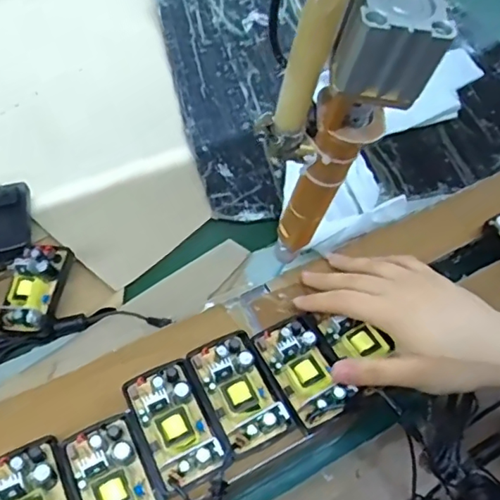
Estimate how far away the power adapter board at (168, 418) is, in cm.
35.6
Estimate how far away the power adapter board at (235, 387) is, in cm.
37.2
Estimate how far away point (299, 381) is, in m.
0.376
